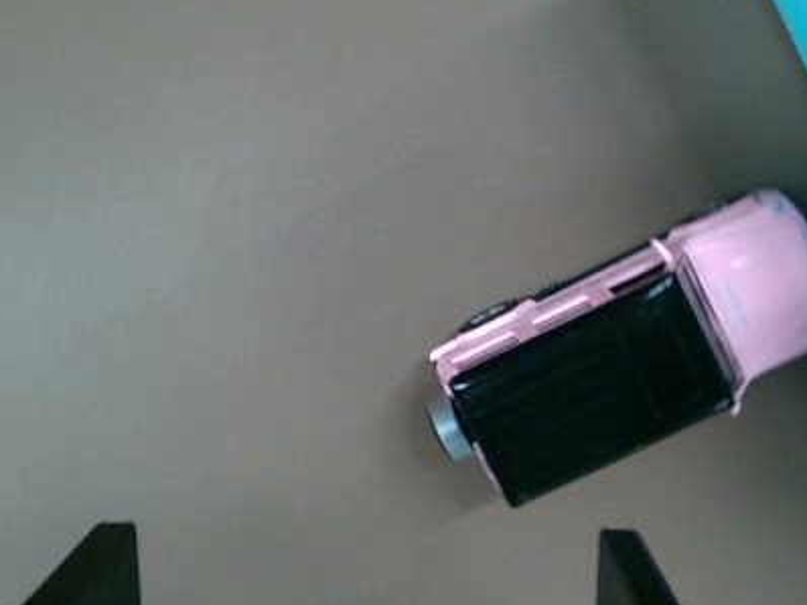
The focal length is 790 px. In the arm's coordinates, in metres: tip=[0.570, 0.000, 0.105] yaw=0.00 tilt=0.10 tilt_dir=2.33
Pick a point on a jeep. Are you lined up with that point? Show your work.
Jeep: pixel (633, 348)
Spot straight below the gripper: (415, 418)
Offset right in the picture ≈ 0.067 m
Offset up in the picture ≈ 0.031 m
Picture right, in the arm's axes = (cos(yaw), sin(yaw)) = (cos(0.00), sin(0.00)) = (1.000, 0.000)
Picture up, in the arm's axes = (-sin(yaw), cos(yaw)) = (0.000, 1.000)
Move = offset right · picture right + offset up · picture up = 0.067 · (1.000, 0.000) + 0.031 · (0.000, 1.000) = (0.067, 0.031) m
New position = tip + move = (0.570, 0.000) + (0.067, 0.031) = (0.637, 0.031) m
Length of the move = √(0.067² + 0.031²) = 0.074 m
Lined up (within 0.02 m)? 0.074 ≥ 0.02, so no
